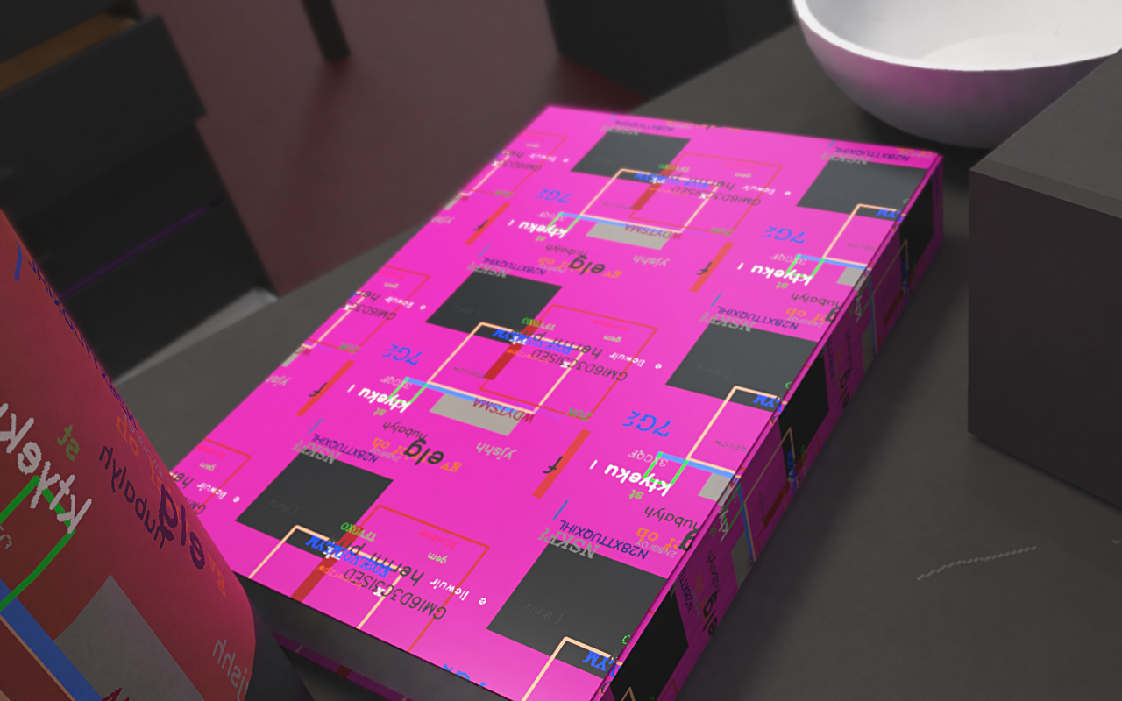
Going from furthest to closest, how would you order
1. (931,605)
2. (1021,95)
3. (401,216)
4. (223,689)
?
(401,216)
(1021,95)
(931,605)
(223,689)

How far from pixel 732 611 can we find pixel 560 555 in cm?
4.1

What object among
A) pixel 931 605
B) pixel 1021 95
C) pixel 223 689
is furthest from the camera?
pixel 1021 95

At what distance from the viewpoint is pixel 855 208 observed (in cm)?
28.4

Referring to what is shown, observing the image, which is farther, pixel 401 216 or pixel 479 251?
pixel 401 216

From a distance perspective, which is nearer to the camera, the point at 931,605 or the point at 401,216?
the point at 931,605

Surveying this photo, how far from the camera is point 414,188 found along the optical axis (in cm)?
205.6

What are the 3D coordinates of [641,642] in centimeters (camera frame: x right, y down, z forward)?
(1.4, 5.2, 20.6)

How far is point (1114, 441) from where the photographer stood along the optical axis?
0.732 ft

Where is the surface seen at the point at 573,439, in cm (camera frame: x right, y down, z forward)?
(0.3, 1.9, 24.5)

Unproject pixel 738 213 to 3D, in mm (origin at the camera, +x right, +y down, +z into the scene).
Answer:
(45, -35, 294)

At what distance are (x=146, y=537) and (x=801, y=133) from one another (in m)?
0.26

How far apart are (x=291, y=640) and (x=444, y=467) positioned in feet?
0.17

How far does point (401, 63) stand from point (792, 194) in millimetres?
2285

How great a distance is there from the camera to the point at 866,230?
27.7cm

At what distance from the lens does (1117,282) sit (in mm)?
201

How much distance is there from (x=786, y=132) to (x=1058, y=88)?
3.79 inches

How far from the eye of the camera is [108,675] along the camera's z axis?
0.547ft

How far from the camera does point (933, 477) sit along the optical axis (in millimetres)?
251

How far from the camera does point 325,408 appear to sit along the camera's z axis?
10.68 inches

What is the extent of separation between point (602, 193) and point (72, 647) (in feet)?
0.63

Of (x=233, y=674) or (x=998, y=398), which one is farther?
(x=998, y=398)

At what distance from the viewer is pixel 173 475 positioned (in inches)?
10.44
